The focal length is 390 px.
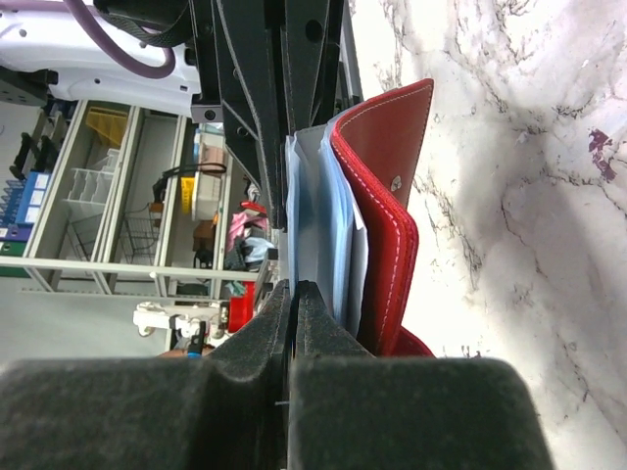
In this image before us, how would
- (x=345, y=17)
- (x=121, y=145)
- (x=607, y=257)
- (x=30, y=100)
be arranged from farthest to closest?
(x=121, y=145)
(x=345, y=17)
(x=30, y=100)
(x=607, y=257)

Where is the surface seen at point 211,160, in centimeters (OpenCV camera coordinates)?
(-70.1, -51.6, 254.7)

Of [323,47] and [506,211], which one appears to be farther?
[506,211]

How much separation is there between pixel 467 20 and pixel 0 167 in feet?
9.87

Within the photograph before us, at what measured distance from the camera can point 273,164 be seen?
15.6 cm

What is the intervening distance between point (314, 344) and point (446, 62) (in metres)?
0.28

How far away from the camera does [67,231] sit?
2.29 meters

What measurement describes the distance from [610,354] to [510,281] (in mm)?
63

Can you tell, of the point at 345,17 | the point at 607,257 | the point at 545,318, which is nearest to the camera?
the point at 607,257

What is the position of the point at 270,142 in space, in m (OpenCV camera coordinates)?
(-0.019, -0.039, 0.156)

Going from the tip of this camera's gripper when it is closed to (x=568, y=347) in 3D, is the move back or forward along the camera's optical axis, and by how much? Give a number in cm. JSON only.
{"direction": "forward", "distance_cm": 2.5}

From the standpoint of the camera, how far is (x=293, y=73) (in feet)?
0.52

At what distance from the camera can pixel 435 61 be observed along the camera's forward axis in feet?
1.01

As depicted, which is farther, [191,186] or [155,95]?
[191,186]

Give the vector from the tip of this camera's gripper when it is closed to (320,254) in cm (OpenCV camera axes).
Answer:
(0.7, -1.4, -0.9)

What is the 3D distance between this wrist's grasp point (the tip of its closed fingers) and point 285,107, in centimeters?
7.6

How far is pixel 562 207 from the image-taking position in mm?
183

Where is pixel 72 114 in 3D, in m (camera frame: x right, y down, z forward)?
(-1.678, -0.849, 2.603)

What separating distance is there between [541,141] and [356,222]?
0.476 feet

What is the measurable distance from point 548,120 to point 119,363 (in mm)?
223

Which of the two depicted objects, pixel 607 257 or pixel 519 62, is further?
pixel 519 62

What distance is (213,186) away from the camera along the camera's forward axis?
8.070ft

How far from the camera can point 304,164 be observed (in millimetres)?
133

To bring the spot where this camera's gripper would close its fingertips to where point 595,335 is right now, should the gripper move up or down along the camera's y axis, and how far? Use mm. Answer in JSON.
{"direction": "down", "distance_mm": 22}

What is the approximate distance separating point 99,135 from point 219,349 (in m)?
2.96

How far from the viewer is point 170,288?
2.50 m

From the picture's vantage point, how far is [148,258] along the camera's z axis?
94.45 inches
